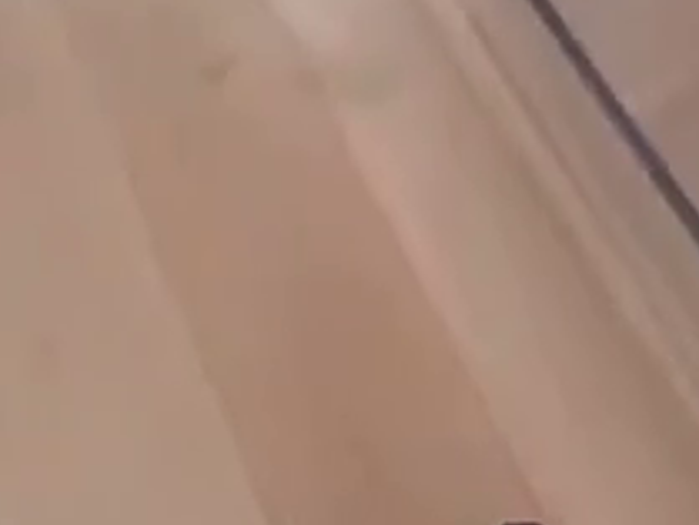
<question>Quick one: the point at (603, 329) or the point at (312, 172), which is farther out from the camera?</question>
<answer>the point at (312, 172)</answer>
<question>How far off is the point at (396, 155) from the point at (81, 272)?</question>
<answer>0.076 metres</answer>
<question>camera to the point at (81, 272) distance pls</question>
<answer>0.267 metres</answer>
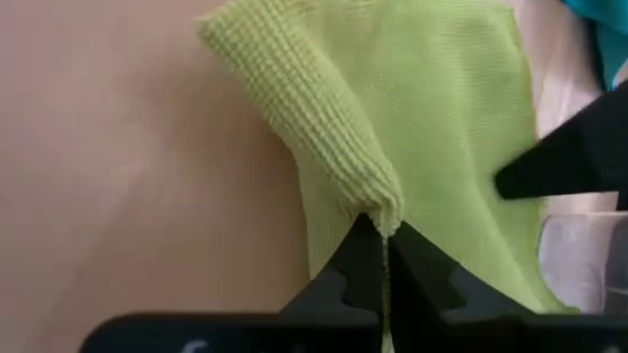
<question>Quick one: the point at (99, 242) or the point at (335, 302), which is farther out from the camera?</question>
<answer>the point at (99, 242)</answer>
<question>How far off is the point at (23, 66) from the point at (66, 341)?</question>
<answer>0.068 metres</answer>
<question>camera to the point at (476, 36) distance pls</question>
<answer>0.158 metres</answer>
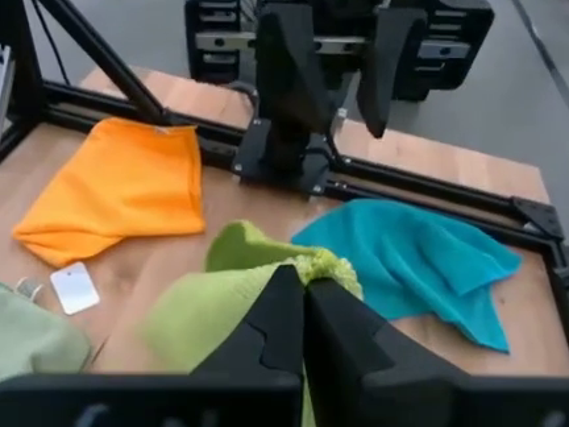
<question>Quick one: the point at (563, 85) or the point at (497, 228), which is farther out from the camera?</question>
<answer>the point at (563, 85)</answer>
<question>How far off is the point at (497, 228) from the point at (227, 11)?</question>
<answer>0.477 metres</answer>
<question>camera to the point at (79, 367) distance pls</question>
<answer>0.371 metres</answer>
